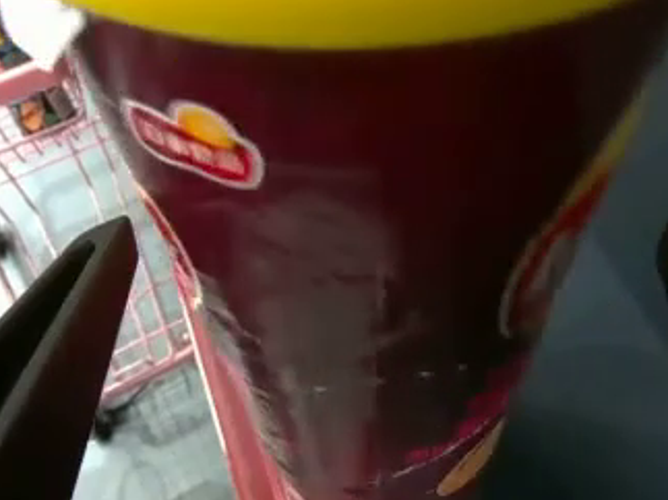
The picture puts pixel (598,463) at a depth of 219 millimetres.
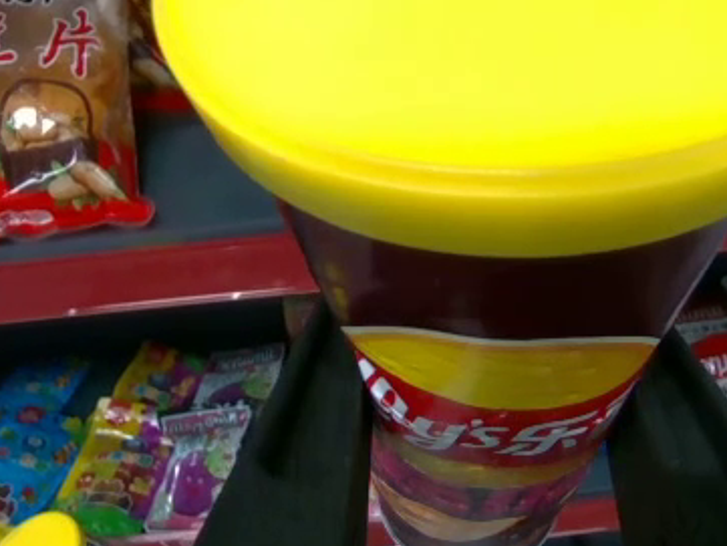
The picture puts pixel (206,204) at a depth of 445 millimetres.
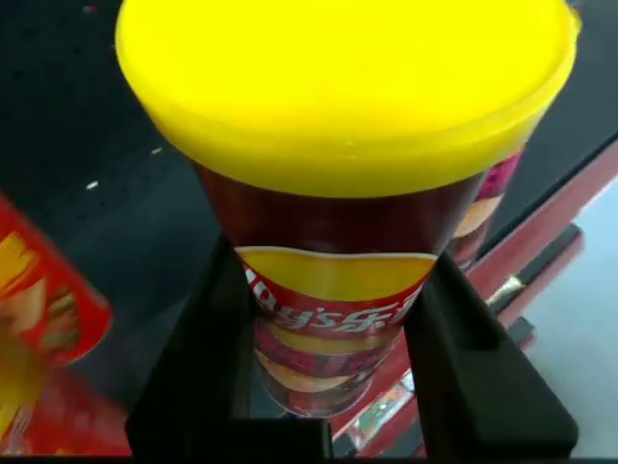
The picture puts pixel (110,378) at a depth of 315 millimetres.
